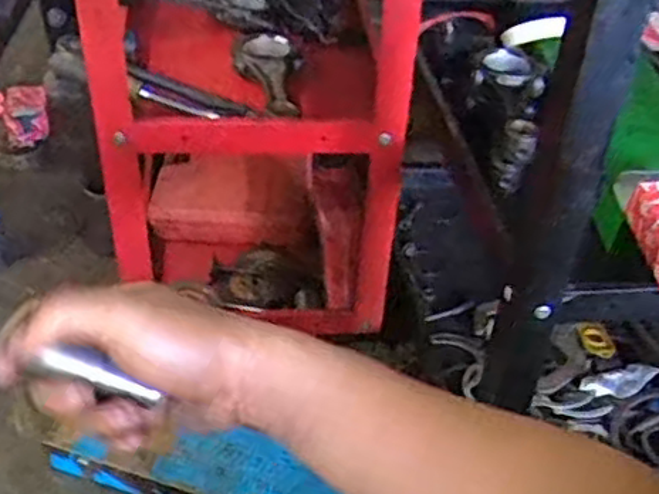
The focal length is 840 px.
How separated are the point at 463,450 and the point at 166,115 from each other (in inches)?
25.44

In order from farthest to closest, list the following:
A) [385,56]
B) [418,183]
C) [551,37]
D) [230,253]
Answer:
[418,183] > [230,253] > [551,37] > [385,56]

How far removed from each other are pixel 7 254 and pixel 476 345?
0.690 meters

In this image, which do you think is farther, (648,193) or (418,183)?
(418,183)

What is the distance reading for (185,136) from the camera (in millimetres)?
935

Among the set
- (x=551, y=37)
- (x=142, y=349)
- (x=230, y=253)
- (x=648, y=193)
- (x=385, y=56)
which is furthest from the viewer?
(x=230, y=253)

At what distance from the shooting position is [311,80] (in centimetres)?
107.7

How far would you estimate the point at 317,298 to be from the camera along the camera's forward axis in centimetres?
118.1

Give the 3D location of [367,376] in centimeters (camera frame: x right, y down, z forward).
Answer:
(1.8, 6.3, 40.7)

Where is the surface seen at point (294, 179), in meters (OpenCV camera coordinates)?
(-0.052, -0.100, 1.249)

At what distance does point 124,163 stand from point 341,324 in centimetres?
37.0

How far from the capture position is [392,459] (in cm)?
39.6

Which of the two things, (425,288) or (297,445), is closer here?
(297,445)

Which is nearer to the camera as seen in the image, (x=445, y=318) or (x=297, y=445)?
(x=297, y=445)

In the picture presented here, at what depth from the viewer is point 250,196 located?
4.171 ft

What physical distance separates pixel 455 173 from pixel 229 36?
45.0 centimetres

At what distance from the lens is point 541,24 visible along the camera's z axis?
115.3 cm

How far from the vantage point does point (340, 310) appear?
115.9 centimetres

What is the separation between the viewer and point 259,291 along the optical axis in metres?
1.190

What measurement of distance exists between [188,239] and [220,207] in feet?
0.247

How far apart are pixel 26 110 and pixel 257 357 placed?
4.371ft

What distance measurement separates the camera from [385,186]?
1.049 metres

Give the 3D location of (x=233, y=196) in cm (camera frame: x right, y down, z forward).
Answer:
(-14.5, -7.6, 127.3)
